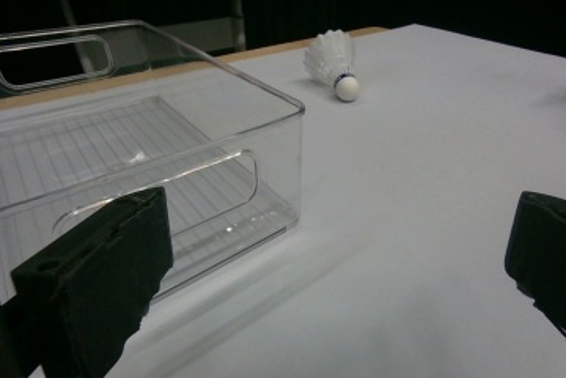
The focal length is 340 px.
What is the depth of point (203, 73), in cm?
25.2
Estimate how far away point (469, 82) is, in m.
0.43
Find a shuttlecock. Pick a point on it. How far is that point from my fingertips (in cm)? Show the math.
Where the fingertips would meet: at (335, 211), depth ≈ 11.4 cm
Shuttlecock: at (330, 51), depth ≈ 38.0 cm
Ahead = object depth - fingertip depth = 38.0 - 11.4 = 26.6 cm
Right of the fingertips ≈ 1.7 cm
Down from the fingertips ≈ -16.1 cm
Distance = sqrt(ahead^2 + right^2 + down^2) = sqrt(26.6^2 + 1.7^2 + (-16.1)^2) = 31.1 cm
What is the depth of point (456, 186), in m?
0.26
